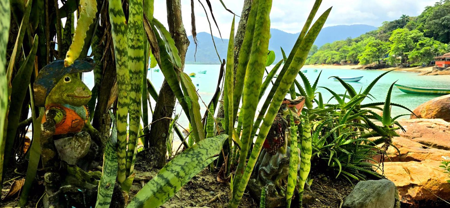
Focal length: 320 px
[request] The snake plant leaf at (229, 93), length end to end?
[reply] 56.1 centimetres.
